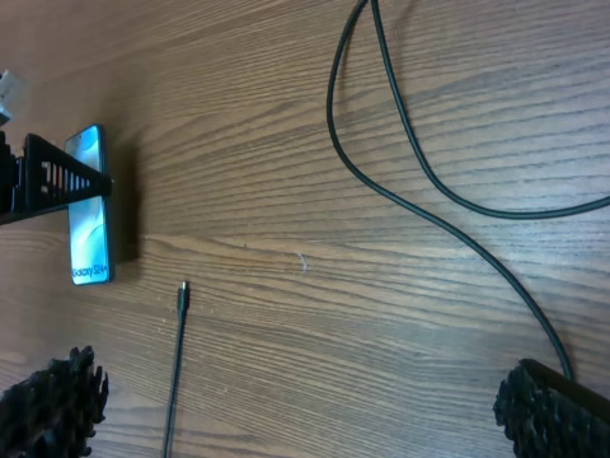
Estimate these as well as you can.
How distant is the phone from the gripper fingertips, in centimeters? Answer in JSON.
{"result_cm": 38}
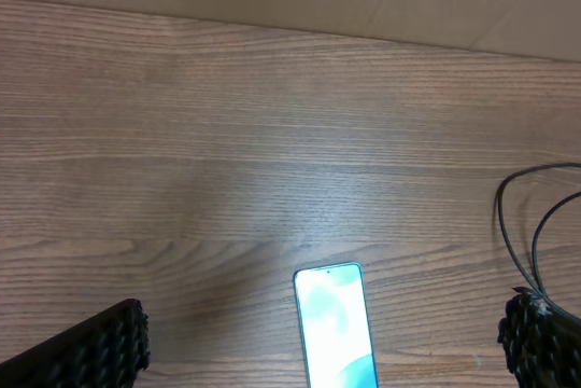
How distant is the phone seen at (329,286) from the gripper fingertips, in centimeters? Answer in JSON.
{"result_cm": 30}
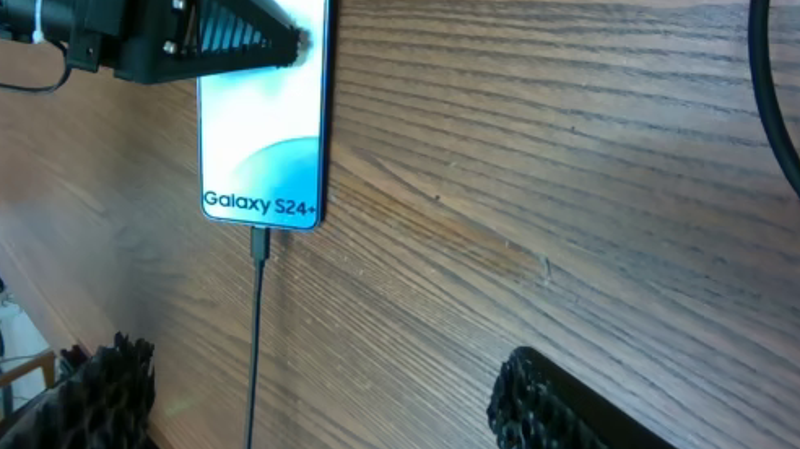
How distant is the phone from the gripper fingertips, in centimeters? Answer in JSON.
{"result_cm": 23}
